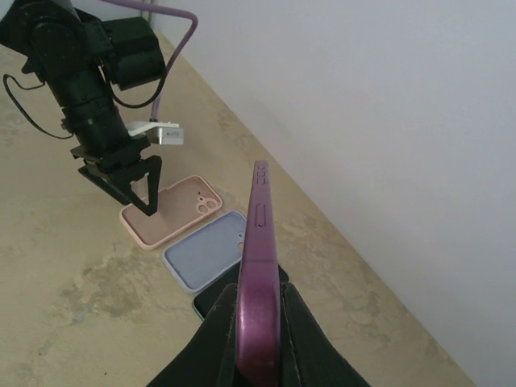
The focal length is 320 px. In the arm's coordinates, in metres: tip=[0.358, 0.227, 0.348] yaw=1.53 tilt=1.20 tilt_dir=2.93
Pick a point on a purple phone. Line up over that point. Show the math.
Purple phone: pixel (259, 305)
Going straight down, the gripper lands at: (260, 301)
Offset right in the image ≈ -0.010 m
Offset up in the image ≈ -0.010 m
Image right, in the arm's axes = (cos(yaw), sin(yaw)) = (cos(1.53), sin(1.53)) = (0.041, 0.999)
Image up, in the arm's axes = (-sin(yaw), cos(yaw)) = (-0.999, 0.041)
Move = offset right × image right + offset up × image up = -0.010 × (0.041, 0.999) + (-0.010) × (-0.999, 0.041) = (0.010, -0.010) m
Goal = tip + move = (0.358, 0.227) + (0.010, -0.010) = (0.368, 0.217) m
Length of the move = √(0.010² + (-0.010)²) = 0.014 m
Lined up before moving (within 0.02 m)? 0.014 < 0.02, so yes
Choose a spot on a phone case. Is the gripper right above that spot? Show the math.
Phone case: pixel (185, 203)
Going straight down, the gripper lands at: (260, 301)
Offset right in the image ≈ 0.009 m (measured parallel to the ground, though from here the point appears left of the landing spot)
Offset up in the image ≈ 0.279 m
Image right, in the arm's axes = (cos(yaw), sin(yaw)) = (cos(1.53), sin(1.53)) = (0.041, 0.999)
Image up, in the arm's axes = (-sin(yaw), cos(yaw)) = (-0.999, 0.041)
Move = offset right × image right + offset up × image up = 0.009 × (0.041, 0.999) + 0.279 × (-0.999, 0.041) = (-0.278, 0.020) m
Goal = tip + move = (0.358, 0.227) + (-0.278, 0.020) = (0.080, 0.247) m
Length of the move = √((-0.278)² + 0.020²) = 0.279 m
Lined up (within 0.02 m)? 0.279 ≥ 0.02, so no
